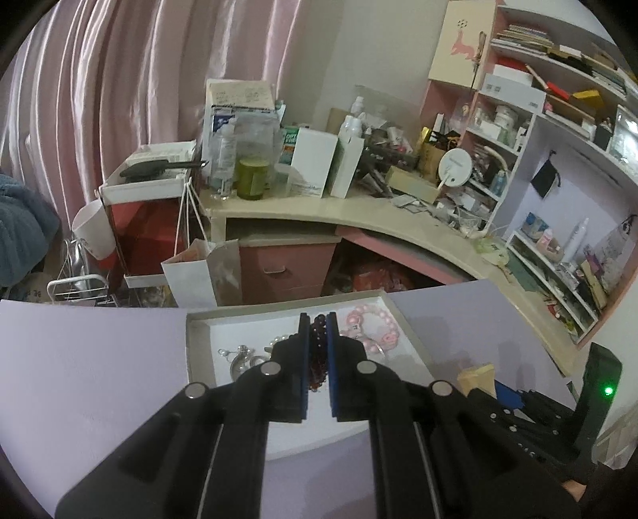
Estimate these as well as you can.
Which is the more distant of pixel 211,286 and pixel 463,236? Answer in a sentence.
Pixel 463,236 is further away.

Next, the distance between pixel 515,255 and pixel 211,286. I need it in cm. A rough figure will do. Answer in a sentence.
It comes to 100 cm.

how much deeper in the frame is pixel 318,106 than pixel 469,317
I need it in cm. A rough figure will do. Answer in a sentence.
I'd say 41 cm.

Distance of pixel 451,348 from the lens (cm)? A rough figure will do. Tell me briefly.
Close to 35 cm.

